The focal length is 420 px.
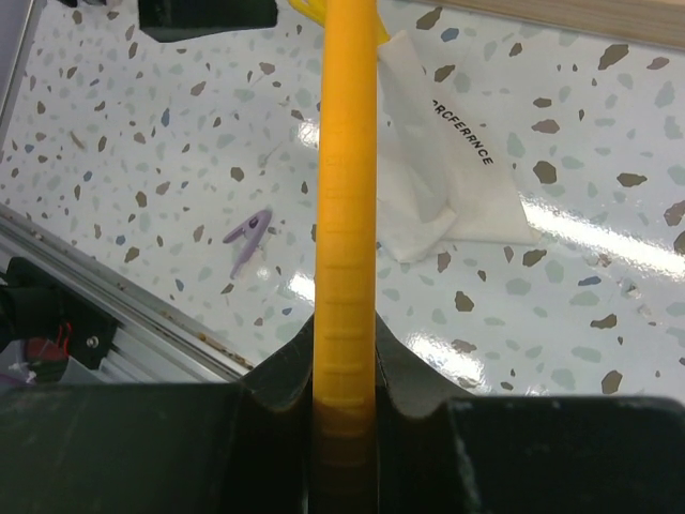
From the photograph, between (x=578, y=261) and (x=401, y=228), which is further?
(x=401, y=228)

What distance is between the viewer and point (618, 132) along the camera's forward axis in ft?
1.079

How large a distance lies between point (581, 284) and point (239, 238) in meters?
0.328

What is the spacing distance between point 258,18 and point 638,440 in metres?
0.243

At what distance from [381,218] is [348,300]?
1.047 ft

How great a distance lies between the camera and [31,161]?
56.5cm

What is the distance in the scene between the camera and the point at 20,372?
55.5 centimetres

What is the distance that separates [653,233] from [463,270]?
5.71 inches

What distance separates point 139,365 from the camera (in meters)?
0.489

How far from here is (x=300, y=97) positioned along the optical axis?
0.425 m

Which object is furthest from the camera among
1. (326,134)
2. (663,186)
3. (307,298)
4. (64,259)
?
(64,259)

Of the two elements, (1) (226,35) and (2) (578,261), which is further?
(1) (226,35)

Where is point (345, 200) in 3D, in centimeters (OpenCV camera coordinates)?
(-0.1, -1.1, 7.4)

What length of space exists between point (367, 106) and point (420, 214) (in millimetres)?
296

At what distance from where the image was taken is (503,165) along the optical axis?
35.8 centimetres

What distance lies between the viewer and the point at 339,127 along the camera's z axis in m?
0.076

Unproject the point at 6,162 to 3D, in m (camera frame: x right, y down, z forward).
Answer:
(-0.482, -0.142, 0.582)

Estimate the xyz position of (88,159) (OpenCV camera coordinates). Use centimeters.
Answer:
(-33.3, -13.2, 52.8)

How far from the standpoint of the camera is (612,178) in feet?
1.082

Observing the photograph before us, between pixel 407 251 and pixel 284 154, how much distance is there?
0.163 m

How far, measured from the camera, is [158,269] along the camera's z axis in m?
0.486

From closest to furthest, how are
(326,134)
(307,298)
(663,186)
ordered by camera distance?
(326,134)
(663,186)
(307,298)

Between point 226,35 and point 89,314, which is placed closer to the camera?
point 226,35
